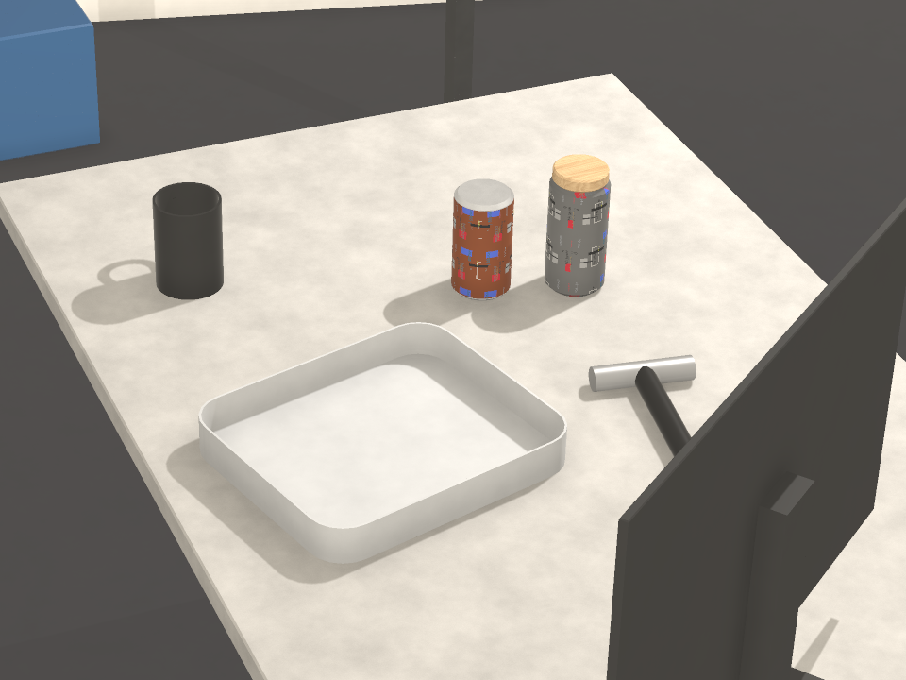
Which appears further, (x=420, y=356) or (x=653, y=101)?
(x=653, y=101)

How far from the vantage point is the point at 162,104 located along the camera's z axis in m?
4.742

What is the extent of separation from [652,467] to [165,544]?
122.7 cm

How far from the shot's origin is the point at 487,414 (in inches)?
104.70

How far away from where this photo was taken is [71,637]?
11.394 ft

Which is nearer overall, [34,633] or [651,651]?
[651,651]

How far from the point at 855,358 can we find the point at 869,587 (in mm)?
328

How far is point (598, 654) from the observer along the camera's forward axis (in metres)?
2.349

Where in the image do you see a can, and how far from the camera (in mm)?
(482, 239), 2799 mm

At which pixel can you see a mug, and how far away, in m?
(188, 240), 2.791 m

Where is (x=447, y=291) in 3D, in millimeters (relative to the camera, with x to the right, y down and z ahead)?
(-6, -54, 2862)

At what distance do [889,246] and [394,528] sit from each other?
57.0cm

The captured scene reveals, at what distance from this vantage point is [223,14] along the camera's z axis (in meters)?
5.058

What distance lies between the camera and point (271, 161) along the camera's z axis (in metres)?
3.097

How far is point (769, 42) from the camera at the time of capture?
5.015 metres

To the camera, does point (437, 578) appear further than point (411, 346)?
No

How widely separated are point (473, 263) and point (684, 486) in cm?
94.5

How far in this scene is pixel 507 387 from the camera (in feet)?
8.718

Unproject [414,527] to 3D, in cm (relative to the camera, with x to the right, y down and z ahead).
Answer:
(-3.7, 18.1, 248.1)
